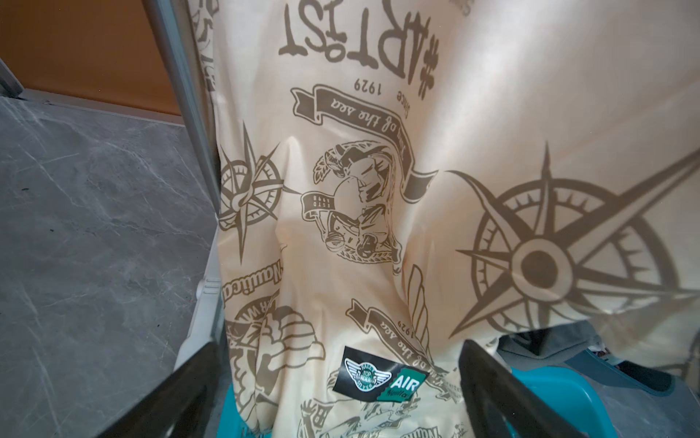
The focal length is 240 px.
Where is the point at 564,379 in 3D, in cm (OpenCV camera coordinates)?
(22.2, 15.4, 24.4)

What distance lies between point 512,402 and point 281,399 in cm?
16.0

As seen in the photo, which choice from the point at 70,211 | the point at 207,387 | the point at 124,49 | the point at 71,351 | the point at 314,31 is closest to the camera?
the point at 207,387

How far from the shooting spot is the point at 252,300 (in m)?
0.192

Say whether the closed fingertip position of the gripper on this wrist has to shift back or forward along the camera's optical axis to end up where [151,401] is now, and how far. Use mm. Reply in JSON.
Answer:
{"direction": "back", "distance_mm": 29}

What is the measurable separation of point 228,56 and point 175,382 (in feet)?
0.548

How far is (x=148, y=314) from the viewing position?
27.7 centimetres

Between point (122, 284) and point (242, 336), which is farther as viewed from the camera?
point (122, 284)

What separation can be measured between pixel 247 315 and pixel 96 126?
1.371 feet

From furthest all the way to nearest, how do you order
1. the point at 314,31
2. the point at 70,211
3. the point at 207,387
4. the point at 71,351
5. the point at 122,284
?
the point at 70,211 → the point at 122,284 → the point at 71,351 → the point at 314,31 → the point at 207,387

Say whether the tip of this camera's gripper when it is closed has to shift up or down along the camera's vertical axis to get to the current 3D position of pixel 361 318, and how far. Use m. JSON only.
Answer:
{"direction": "down", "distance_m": 0.032}

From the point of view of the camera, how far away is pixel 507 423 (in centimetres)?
7.8

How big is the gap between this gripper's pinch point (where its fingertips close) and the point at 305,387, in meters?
0.118

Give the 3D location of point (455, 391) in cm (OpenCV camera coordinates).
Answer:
(10.2, 14.9, 22.1)

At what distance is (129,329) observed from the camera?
10.46 inches

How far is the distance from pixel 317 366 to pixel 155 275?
0.782 feet

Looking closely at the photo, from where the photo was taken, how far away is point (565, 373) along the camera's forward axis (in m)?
0.246

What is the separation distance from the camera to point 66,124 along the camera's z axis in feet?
1.214

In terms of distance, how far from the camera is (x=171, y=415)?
0.225 feet

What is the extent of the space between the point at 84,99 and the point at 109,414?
445 mm

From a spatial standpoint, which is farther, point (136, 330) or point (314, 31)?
point (136, 330)

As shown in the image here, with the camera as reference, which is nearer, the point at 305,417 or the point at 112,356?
the point at 305,417

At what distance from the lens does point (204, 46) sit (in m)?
0.153

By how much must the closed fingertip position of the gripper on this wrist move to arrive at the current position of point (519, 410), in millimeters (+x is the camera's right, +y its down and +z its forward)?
(47, -2, -31)

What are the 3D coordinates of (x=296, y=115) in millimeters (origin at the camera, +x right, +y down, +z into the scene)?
(-39, -79, 208)

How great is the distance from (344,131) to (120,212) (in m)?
0.323

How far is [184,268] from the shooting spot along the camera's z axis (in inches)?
12.18
